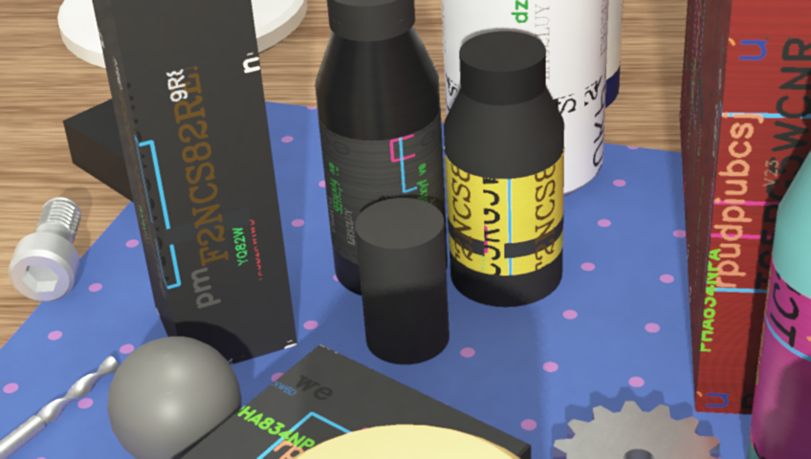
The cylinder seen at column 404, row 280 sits 456 millimeters from the camera.
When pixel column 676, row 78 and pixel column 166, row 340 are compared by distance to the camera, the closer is pixel column 166, row 340.
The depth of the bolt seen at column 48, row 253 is 506 millimeters.
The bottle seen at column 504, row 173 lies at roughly 467 millimeters from the camera.
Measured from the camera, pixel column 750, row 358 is 432 millimeters away.
